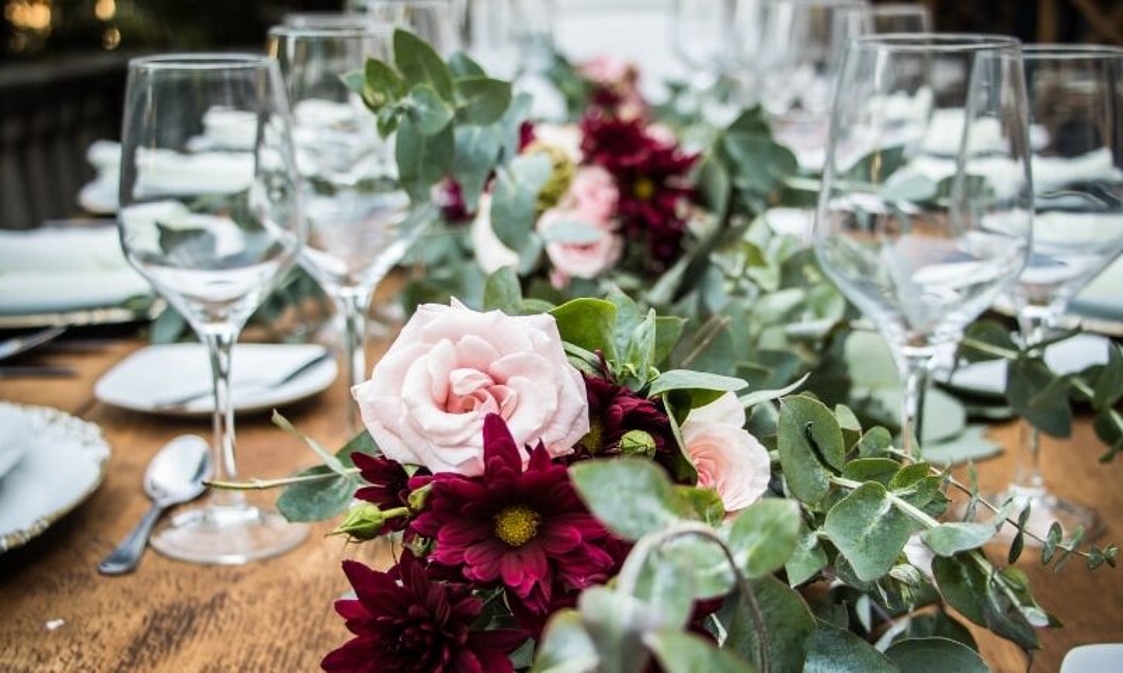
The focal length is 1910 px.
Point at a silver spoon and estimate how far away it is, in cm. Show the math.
Location: (163, 493)
Edges: (111, 573), (201, 437)
Span in pixels = √((201 − 111)² + (573 − 437)²) = 163 px
True span ≈ 8.0 cm
Distance = focal length × true span / span in pixels = 1910 × 8.0 / 163 = 93.7 cm
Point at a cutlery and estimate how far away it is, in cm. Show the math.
Location: (246, 384)
Edges: (153, 408), (333, 356)
Span in pixels = √((333 − 153)² + (408 − 356)²) = 187 px
True span ≈ 10.4 cm
Distance = focal length × true span / span in pixels = 1910 × 10.4 / 187 = 106.2 cm
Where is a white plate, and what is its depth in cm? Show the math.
Location: (193, 377)
Edges: (94, 385), (336, 371)
Span in pixels = √((336 − 94)² + (385 − 371)²) = 242 px
True span ≈ 13.6 cm
Distance = focal length × true span / span in pixels = 1910 × 13.6 / 242 = 107.3 cm
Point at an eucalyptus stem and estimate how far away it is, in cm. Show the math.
Location: (990, 506)
Edges: (890, 448), (1090, 557)
Span in pixels = √((1090 − 890)² + (557 − 448)²) = 228 px
True span ≈ 8.2 cm
Distance = focal length × true span / span in pixels = 1910 × 8.2 / 228 = 68.7 cm
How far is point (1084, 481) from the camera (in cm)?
96.0
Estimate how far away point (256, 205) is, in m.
0.879
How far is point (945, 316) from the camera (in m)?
0.842
